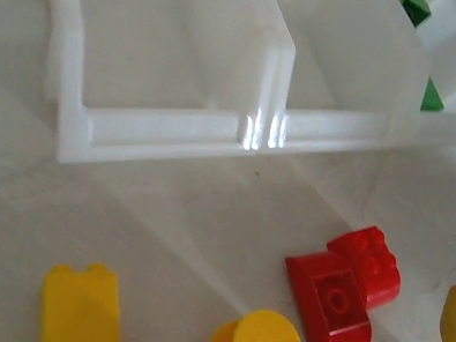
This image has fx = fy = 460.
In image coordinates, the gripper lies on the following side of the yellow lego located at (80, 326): right.
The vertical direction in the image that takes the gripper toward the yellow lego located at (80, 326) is down.
